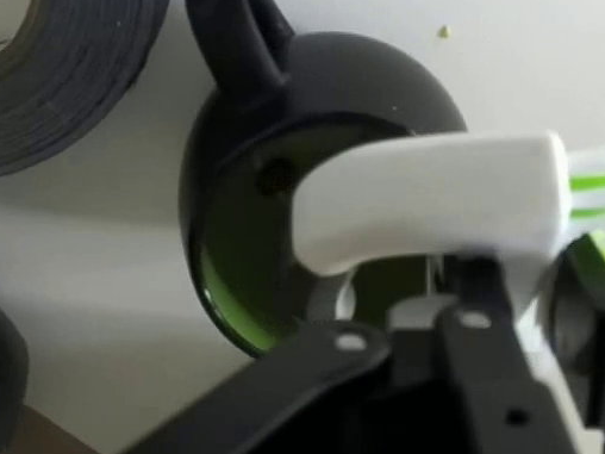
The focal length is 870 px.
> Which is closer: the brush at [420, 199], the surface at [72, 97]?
brush at [420, 199]
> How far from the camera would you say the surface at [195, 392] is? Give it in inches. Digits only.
16
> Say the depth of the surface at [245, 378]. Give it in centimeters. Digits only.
11
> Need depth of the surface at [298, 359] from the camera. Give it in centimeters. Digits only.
12
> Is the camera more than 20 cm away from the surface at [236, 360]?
Yes.
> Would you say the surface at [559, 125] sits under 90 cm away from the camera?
Yes.
